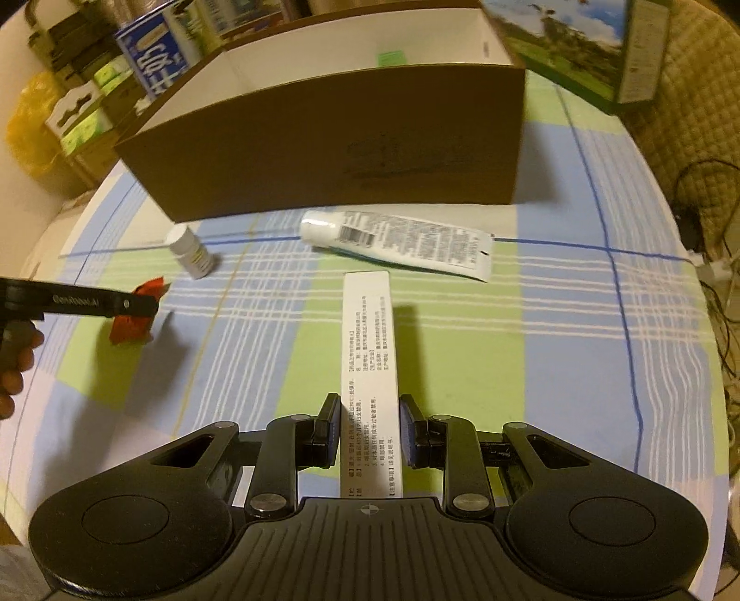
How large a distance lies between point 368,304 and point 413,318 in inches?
2.76

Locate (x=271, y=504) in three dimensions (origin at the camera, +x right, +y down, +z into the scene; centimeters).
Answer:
(-1.9, 3.5, 5.7)

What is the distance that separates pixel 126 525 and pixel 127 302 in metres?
0.218

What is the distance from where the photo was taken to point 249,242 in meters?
0.287

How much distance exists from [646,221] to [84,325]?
572 millimetres

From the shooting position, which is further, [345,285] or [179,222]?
[179,222]

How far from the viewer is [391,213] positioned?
26.8 centimetres

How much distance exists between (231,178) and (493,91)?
215 mm

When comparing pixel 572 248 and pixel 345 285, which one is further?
pixel 572 248

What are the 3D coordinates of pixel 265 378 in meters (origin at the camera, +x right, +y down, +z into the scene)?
(-0.069, 0.039, 0.221)

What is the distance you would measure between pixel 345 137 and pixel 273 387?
6.95 inches

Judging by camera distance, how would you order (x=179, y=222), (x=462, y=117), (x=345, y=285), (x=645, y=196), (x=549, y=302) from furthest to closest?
(x=179, y=222), (x=645, y=196), (x=549, y=302), (x=462, y=117), (x=345, y=285)

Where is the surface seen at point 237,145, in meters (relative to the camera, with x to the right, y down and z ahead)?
(-0.102, -0.134, 0.227)

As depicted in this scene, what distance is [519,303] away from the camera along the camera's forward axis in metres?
0.212

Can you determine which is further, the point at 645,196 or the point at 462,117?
the point at 645,196

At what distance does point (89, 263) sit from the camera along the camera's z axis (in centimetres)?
34.7

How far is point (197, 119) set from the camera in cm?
20.3

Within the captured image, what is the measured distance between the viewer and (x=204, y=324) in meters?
0.254

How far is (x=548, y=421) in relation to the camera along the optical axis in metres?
0.172

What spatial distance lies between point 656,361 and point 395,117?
23.5cm

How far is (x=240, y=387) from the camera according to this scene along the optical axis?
0.221 m

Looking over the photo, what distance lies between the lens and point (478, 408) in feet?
0.610

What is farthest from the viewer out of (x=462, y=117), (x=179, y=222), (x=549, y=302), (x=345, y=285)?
(x=179, y=222)
